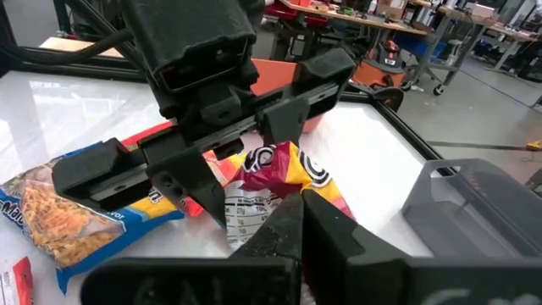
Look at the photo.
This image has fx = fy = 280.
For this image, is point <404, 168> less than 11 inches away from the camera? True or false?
False
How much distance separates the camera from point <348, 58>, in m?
I'd say 0.17 metres.
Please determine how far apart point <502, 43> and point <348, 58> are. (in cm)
The distance is about 681 centimetres.
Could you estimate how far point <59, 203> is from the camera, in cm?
Close to 24 centimetres.
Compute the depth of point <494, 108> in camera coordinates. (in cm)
The camera is 366 centimetres from point <494, 108>.
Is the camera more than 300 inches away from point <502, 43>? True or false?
False
